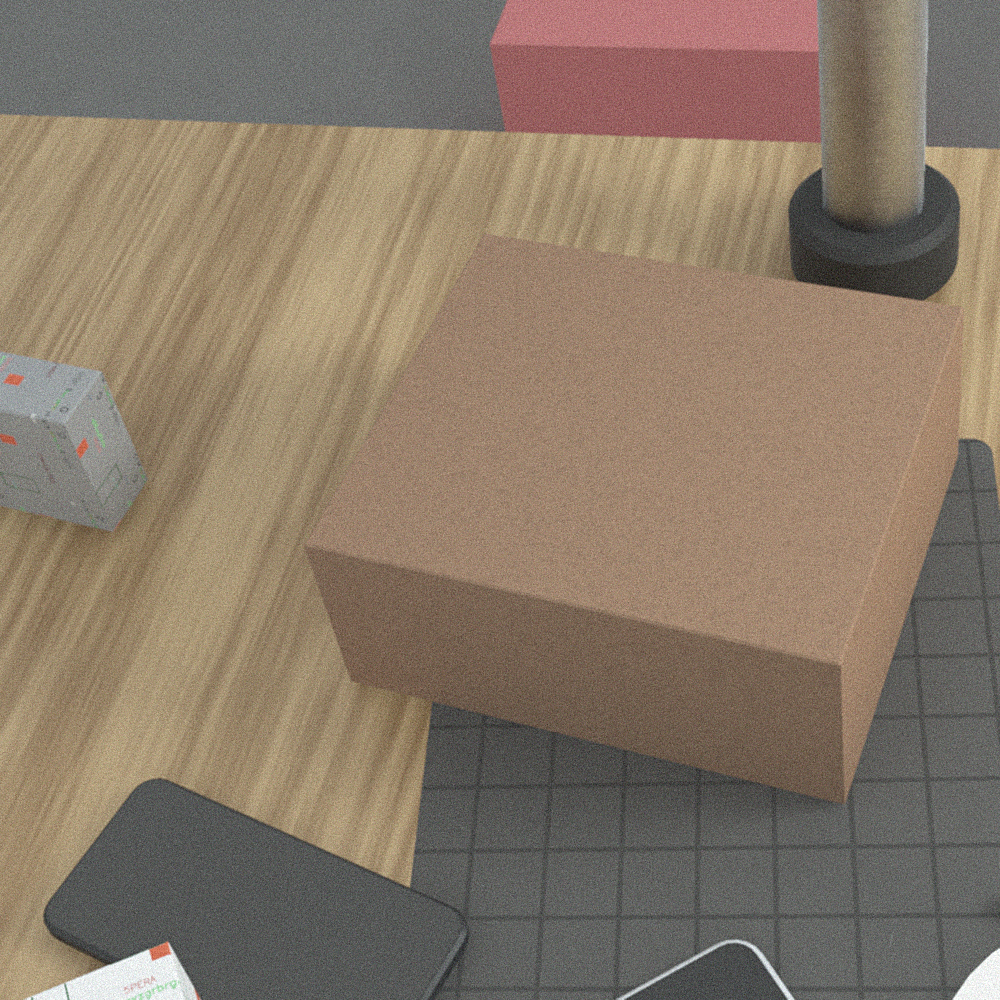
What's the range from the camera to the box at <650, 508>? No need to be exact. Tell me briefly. The box at <650, 508> sits about 665 mm away.
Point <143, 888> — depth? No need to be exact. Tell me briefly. Approximately 682 mm.
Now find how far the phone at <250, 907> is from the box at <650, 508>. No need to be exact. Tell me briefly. Around 197 mm.
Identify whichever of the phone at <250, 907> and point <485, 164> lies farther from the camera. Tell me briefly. It would be point <485, 164>.
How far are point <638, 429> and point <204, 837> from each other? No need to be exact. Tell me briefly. It comes to 214 mm.
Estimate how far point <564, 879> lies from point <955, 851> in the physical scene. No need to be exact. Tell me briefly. They're about 134 mm apart.
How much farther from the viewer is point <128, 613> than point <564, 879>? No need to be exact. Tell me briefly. 111 mm.
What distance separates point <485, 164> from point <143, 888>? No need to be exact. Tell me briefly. Around 412 mm, point to point.
